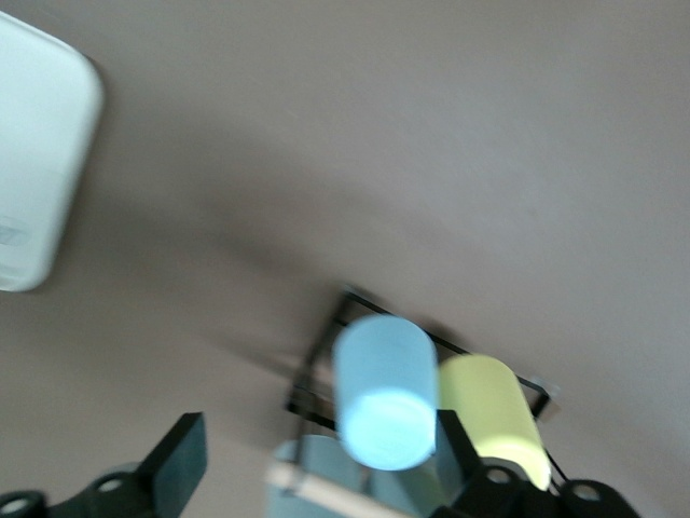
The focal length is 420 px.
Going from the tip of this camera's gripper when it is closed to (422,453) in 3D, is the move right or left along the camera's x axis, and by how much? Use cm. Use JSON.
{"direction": "right", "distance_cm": 5.4}

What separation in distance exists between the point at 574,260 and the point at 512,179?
0.321 feet

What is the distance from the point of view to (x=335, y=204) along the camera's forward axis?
368 millimetres

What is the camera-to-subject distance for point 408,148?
357 millimetres

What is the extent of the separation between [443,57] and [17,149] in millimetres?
364

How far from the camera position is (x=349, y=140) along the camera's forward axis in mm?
354

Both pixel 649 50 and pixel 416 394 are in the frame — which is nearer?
pixel 416 394

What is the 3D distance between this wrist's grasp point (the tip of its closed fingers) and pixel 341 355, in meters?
0.131

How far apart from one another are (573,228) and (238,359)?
0.335 m

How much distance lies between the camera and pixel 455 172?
0.362m

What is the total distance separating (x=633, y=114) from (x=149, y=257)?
0.441 metres

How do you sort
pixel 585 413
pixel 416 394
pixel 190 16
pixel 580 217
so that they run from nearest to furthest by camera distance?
pixel 416 394 < pixel 190 16 < pixel 580 217 < pixel 585 413

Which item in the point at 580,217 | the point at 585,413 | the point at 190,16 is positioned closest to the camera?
the point at 190,16

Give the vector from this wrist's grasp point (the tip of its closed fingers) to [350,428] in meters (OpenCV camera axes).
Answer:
(0.012, 0.034, 0.078)

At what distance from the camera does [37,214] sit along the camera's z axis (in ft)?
1.192

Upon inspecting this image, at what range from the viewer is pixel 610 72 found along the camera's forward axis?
0.344 m

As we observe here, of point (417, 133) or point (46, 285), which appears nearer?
point (417, 133)

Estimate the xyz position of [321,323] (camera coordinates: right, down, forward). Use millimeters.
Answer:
(-25, 56, 395)

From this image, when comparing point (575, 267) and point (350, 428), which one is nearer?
point (350, 428)

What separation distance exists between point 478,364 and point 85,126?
1.219ft

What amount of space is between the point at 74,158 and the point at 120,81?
76 mm

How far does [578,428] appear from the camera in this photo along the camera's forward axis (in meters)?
0.429

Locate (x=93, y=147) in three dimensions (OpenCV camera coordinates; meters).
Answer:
(-0.217, -0.099, 0.352)

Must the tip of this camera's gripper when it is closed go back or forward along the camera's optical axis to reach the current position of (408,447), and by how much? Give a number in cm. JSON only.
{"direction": "forward", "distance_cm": 8.1}

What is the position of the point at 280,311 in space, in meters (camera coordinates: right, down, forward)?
(-0.063, 0.045, 0.392)

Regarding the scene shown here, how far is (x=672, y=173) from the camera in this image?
0.366m

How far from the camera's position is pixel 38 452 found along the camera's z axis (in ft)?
1.393
